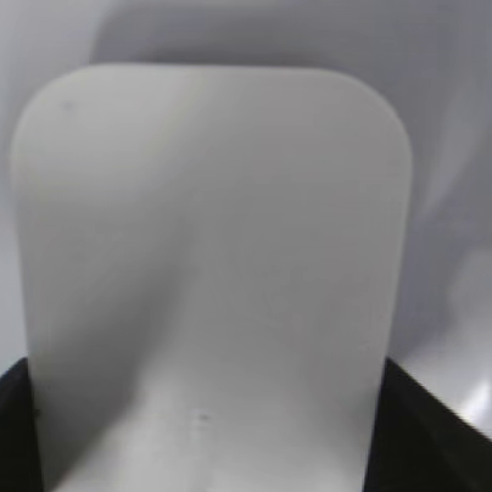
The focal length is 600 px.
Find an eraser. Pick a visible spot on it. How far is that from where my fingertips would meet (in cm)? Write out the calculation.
Where the fingertips would meet: at (200, 395), depth ~ 12.1 cm
Eraser: at (208, 280), depth ~ 9.1 cm
Forward = object depth - fingertip depth = 9.1 - 12.1 = -3.0 cm
Right of the fingertips ~ 0.2 cm
Down from the fingertips ~ -2.4 cm
Total distance = sqrt(forward**2 + right**2 + down**2) = sqrt((-3.0)**2 + 0.2**2 + (-2.4)**2) = 3.8 cm
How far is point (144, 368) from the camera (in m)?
0.10
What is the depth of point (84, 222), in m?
0.09
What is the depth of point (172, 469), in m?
0.10
